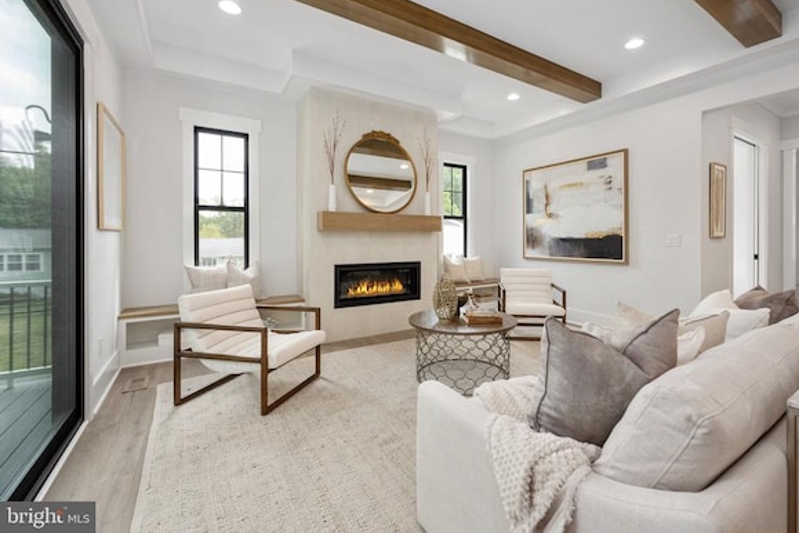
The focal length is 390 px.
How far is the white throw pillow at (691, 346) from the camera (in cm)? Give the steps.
Edge pixels: (702, 326), (677, 365)
True span ≈ 16.1 cm
Span in the image = √((702 − 677)² + (365 − 326)²) = 46 px
Depth = focal length × true span ÷ span in the image = 390 × 16.1 ÷ 46 = 136.5 cm
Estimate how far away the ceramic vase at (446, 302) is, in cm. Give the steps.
Edge pixels: (446, 277), (446, 321)
True span ≈ 35.8 cm
Span in the image = 321 − 277 = 44 px
Depth = focal length × true span ÷ span in the image = 390 × 35.8 ÷ 44 = 317.3 cm
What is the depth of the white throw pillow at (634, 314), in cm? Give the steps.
Edge pixels: (616, 305), (651, 320)
True span ≈ 15.8 cm
Span in the image = √((651 − 616)² + (320 − 305)²) = 38 px
Depth = focal length × true span ÷ span in the image = 390 × 15.8 ÷ 38 = 162.2 cm
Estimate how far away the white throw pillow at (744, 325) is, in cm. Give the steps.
Edge pixels: (727, 324), (769, 324)
True span ≈ 20.2 cm
Span in the image = 769 − 727 = 42 px
Depth = focal length × true span ÷ span in the image = 390 × 20.2 ÷ 42 = 187.6 cm
